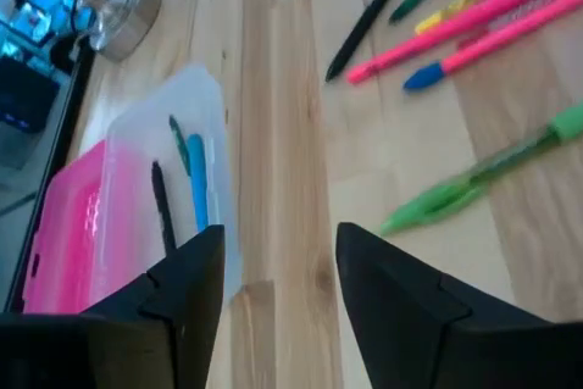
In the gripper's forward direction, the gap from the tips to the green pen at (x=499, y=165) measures 3.5 in.
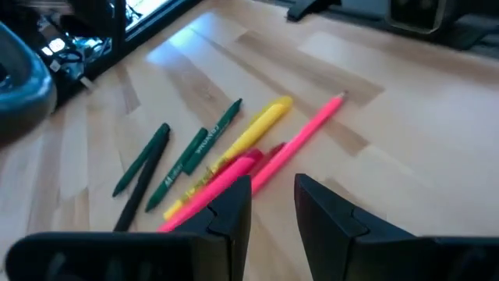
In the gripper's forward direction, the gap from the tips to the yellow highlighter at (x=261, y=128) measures 3.9 in.
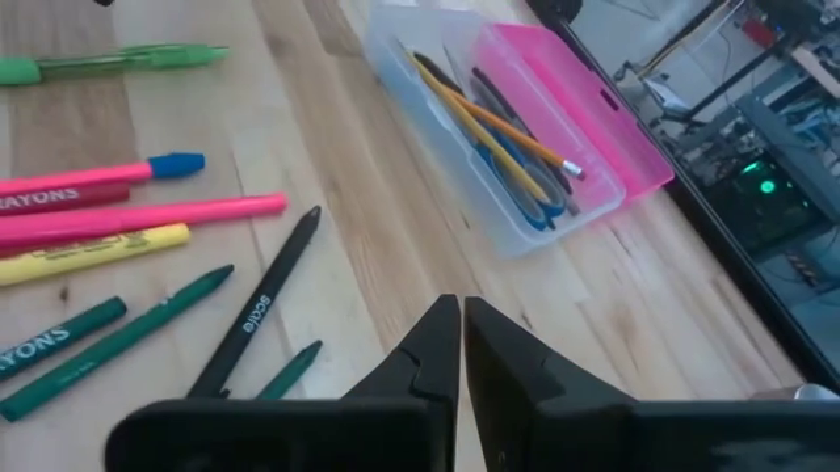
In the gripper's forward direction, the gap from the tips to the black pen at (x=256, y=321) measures 2.5 in.
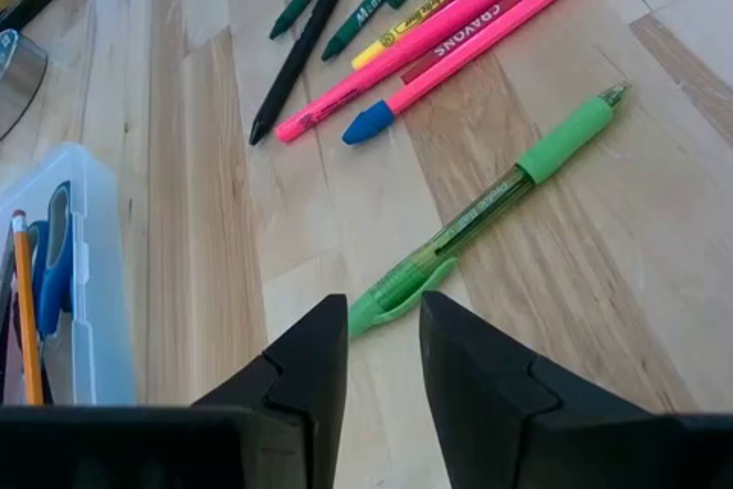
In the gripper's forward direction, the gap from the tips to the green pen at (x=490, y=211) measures 2.8 in.
